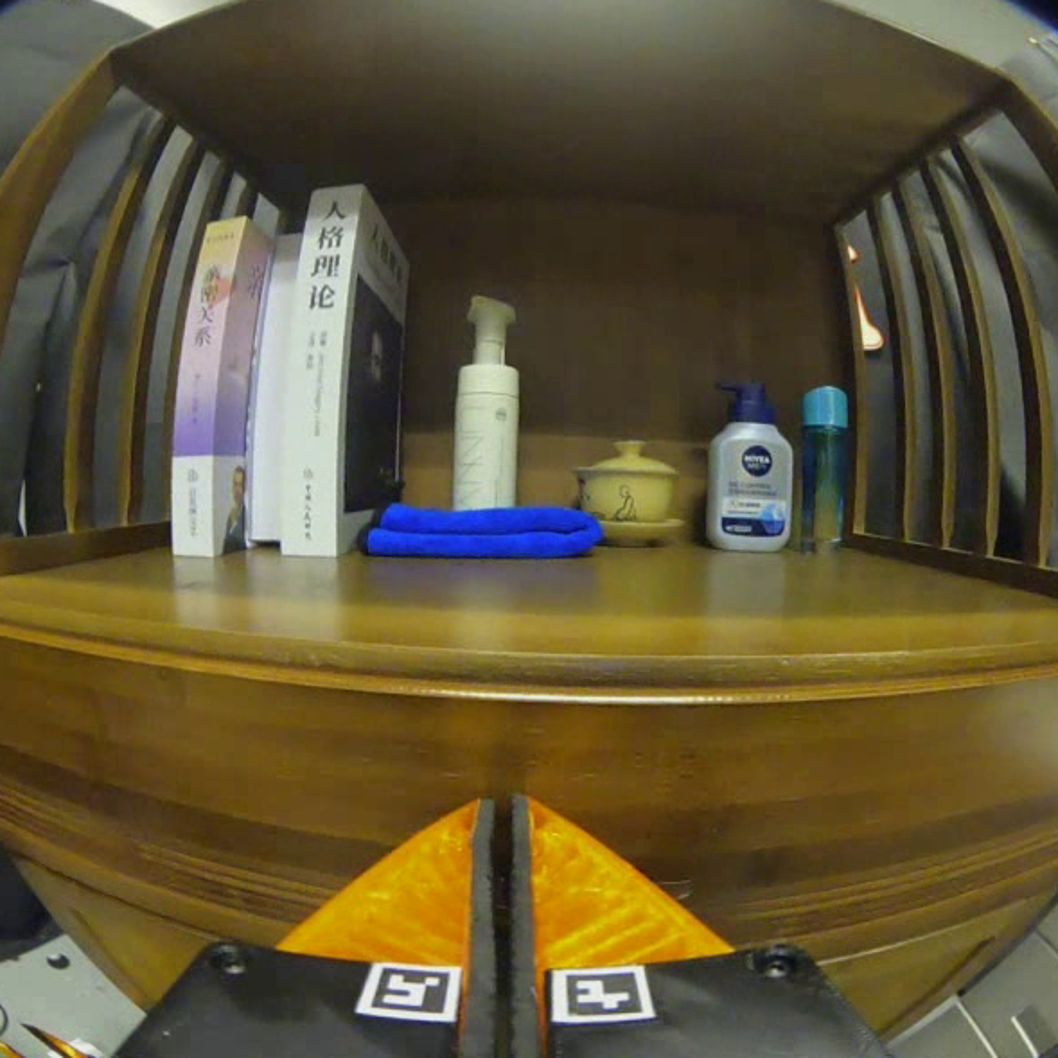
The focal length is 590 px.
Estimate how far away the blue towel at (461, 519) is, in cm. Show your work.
Real size ~ 12.5 cm
Edge pixels: (379, 518), (597, 523)
Size in pixels = sqrt((597 - 379)**2 + (523 - 518)**2) = 218 px
Depth = focal length * real size / size in pixels = 590 * 12.5 / 218 = 33.8 cm
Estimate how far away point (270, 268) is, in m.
0.312
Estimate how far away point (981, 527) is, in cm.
27.9
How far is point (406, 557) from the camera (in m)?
0.328
